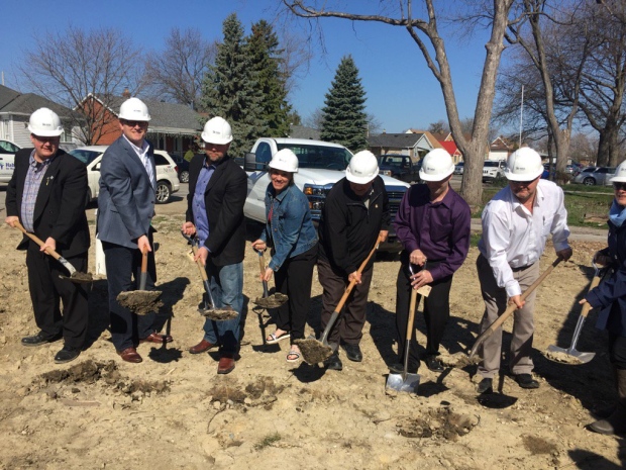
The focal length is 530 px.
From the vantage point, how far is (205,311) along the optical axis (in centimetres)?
431

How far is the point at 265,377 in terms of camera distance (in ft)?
14.5

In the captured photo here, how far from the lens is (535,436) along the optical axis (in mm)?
3594

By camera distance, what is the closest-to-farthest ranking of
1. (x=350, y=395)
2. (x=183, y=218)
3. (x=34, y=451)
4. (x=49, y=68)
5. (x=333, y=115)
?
1. (x=34, y=451)
2. (x=350, y=395)
3. (x=183, y=218)
4. (x=49, y=68)
5. (x=333, y=115)

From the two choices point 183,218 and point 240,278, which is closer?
point 240,278

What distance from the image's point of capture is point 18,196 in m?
4.71

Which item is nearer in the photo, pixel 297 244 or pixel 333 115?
pixel 297 244

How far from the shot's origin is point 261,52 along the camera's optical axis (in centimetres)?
3478

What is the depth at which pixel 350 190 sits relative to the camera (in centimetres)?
457

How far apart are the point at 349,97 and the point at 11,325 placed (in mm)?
38284

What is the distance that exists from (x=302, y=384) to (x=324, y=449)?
3.11 feet

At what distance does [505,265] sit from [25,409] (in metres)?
3.68

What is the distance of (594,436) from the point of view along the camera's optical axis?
11.9 ft

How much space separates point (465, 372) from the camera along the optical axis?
15.2 feet

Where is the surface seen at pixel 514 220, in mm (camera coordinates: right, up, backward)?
(1523, 107, -3994)

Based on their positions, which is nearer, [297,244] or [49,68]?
[297,244]

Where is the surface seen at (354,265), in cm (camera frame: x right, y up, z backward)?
(37, -27, -466)

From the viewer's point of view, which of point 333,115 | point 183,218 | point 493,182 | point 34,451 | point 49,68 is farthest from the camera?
point 333,115

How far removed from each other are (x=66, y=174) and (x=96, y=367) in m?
1.68

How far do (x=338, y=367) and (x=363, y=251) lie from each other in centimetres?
104

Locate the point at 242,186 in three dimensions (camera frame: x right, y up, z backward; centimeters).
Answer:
(-58, 40, -434)

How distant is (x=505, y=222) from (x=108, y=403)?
10.7ft

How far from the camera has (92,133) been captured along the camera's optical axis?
94.1 ft
